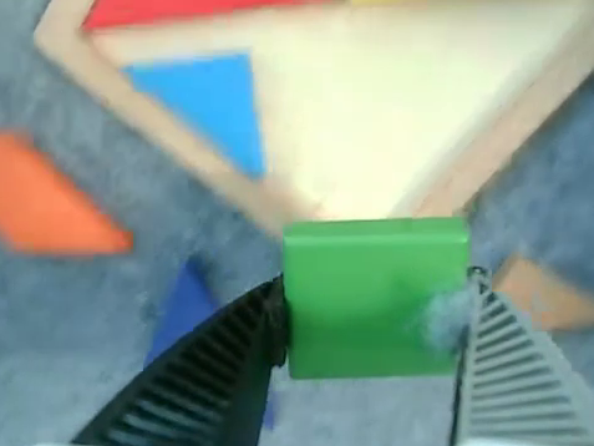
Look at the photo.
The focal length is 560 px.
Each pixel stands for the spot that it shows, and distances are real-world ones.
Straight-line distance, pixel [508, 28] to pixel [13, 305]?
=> Approximately 17.6cm
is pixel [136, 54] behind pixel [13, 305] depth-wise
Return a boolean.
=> False
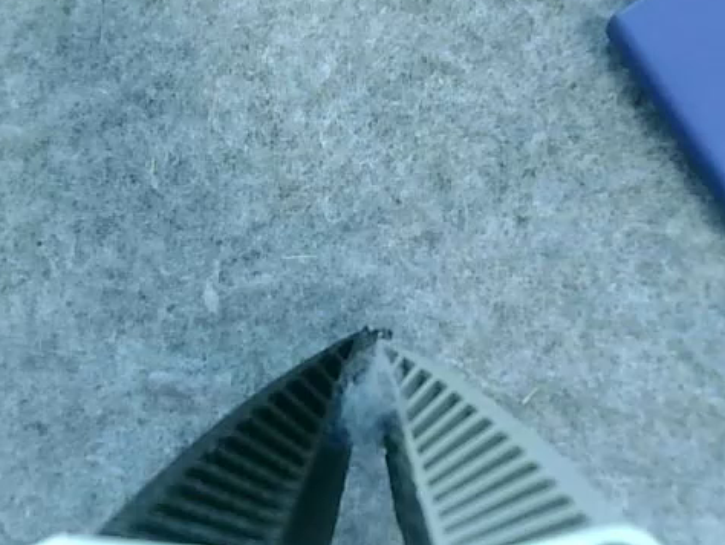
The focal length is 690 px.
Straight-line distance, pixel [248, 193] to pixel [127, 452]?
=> Approximately 5.9cm
